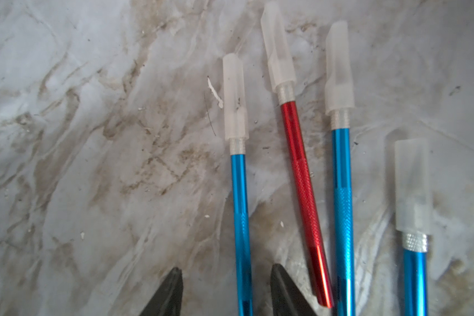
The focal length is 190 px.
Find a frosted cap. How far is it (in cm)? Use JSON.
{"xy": [233, 95], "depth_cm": 10.2}
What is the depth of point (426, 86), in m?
0.095
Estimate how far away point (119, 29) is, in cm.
11.6
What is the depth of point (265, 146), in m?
0.102
